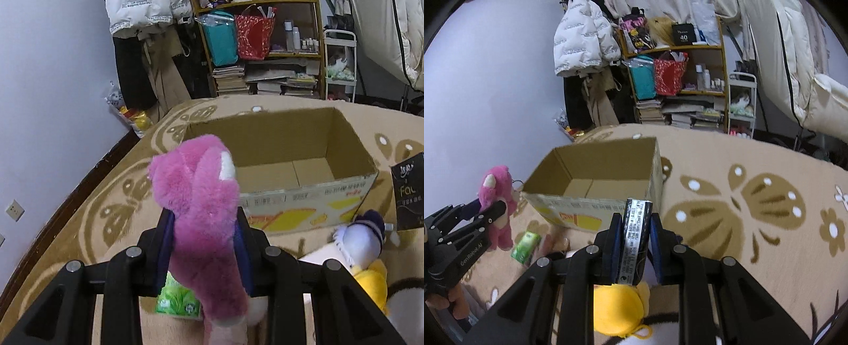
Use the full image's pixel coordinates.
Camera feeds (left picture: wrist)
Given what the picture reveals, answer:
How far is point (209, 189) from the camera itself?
10.2 cm

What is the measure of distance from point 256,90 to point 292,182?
1.02 metres

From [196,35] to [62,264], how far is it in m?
1.34

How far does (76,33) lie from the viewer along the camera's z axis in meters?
0.78

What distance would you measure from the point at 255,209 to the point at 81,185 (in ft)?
3.86

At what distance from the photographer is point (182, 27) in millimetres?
1046

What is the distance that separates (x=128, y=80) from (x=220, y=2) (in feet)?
2.28

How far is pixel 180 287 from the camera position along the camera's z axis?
8.38 inches

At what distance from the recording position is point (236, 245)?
9.7cm

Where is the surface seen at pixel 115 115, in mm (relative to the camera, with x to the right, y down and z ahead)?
(-640, -375, 1217)

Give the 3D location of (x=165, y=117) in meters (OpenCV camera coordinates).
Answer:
(-0.154, -0.185, 0.654)

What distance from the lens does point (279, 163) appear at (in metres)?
0.36

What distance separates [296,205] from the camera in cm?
21.6

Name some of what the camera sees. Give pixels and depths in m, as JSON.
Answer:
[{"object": "open cardboard box", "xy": [305, 196], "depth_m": 0.203}, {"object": "pink plush bear", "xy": [202, 209], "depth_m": 0.102}]

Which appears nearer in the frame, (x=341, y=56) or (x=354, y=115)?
(x=354, y=115)

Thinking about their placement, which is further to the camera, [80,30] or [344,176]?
[80,30]

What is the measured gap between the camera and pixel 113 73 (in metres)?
1.11
